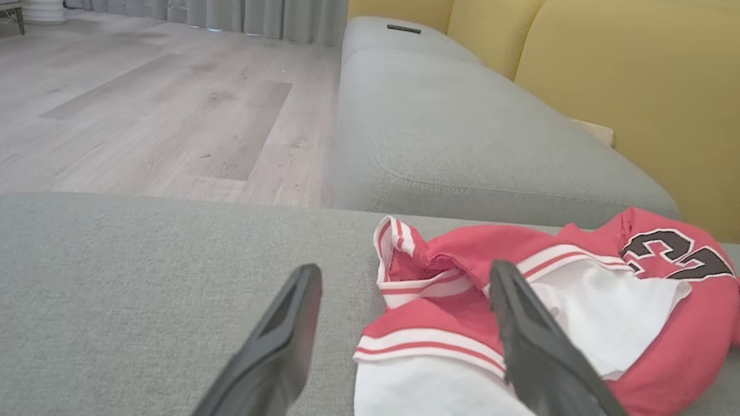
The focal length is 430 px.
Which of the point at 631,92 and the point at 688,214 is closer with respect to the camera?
the point at 688,214

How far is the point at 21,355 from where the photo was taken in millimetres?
223

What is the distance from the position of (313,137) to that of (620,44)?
1.038 metres

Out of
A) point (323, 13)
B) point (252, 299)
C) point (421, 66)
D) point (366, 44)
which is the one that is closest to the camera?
point (252, 299)

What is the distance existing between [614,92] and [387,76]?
0.541 metres

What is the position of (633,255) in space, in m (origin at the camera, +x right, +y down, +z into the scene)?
(0.216, 0.038, 0.331)

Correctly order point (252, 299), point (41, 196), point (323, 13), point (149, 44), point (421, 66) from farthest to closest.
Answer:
point (323, 13) > point (149, 44) > point (421, 66) > point (41, 196) > point (252, 299)

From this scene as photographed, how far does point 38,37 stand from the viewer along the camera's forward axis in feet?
7.880

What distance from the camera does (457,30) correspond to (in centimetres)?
238.9

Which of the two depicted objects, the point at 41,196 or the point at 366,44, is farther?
the point at 366,44

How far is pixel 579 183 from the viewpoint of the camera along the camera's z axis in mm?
648

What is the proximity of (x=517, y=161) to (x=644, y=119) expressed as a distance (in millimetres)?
408

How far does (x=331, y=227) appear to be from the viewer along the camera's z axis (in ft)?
1.250

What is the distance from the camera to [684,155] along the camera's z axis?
29.04 inches

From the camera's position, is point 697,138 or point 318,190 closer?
point 697,138

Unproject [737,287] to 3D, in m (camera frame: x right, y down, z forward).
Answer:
(0.246, 0.052, 0.259)

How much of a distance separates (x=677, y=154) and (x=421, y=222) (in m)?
0.629

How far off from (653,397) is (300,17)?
3679mm

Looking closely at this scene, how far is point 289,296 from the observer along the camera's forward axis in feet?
0.299

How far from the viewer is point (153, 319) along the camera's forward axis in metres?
0.252

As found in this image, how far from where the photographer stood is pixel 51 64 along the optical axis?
6.558 feet

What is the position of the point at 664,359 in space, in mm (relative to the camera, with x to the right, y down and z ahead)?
(168, 87, 224)

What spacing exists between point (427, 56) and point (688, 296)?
1.292m
